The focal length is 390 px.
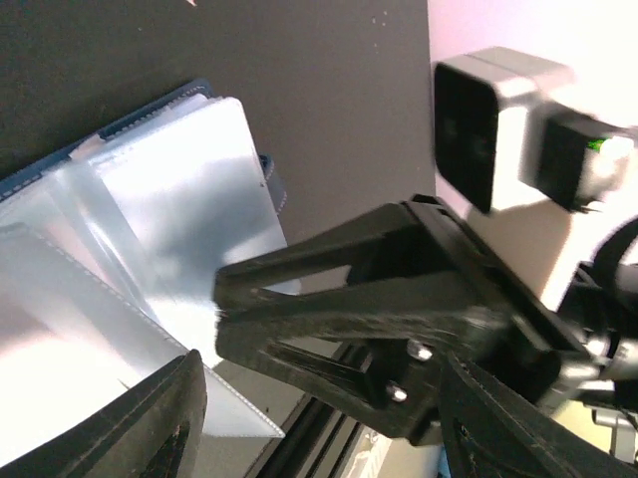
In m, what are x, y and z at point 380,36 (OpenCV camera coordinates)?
(0.058, -0.197, 0.371)

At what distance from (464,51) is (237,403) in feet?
2.141

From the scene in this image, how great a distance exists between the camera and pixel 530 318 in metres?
0.123

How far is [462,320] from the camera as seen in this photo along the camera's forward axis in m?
0.112

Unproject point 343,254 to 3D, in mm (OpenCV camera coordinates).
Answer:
(9, 5, 145)

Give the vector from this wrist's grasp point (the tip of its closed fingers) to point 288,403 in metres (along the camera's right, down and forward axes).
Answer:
(-0.020, 0.065, 0.141)

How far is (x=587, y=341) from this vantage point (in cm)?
14.6

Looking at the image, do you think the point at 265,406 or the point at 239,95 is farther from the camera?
the point at 265,406

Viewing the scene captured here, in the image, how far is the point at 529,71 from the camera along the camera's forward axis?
0.104m

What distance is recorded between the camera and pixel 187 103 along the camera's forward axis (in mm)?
147

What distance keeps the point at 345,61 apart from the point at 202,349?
246mm

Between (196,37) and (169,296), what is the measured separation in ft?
0.359

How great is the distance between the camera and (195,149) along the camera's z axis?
0.132 meters

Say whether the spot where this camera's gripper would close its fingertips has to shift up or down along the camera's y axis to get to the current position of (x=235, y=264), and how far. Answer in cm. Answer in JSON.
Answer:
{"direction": "up", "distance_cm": 2.5}

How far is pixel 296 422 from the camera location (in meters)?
0.254

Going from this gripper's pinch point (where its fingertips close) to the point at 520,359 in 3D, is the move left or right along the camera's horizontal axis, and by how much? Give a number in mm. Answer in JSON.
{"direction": "right", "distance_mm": 61}

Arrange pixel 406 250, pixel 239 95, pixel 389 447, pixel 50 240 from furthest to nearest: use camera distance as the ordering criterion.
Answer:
pixel 389 447
pixel 239 95
pixel 406 250
pixel 50 240

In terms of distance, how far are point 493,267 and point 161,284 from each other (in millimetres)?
114

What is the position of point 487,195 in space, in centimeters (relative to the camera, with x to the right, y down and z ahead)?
(5.1, -1.4, 11.8)

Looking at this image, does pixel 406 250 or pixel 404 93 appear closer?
pixel 406 250

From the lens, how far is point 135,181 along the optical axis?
119mm

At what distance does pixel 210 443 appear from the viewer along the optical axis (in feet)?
0.579

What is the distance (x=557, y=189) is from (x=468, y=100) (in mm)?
36

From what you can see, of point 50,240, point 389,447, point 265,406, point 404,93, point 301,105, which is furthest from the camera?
point 404,93

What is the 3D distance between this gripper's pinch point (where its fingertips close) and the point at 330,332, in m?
0.022

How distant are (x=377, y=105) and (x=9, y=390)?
1.129 ft
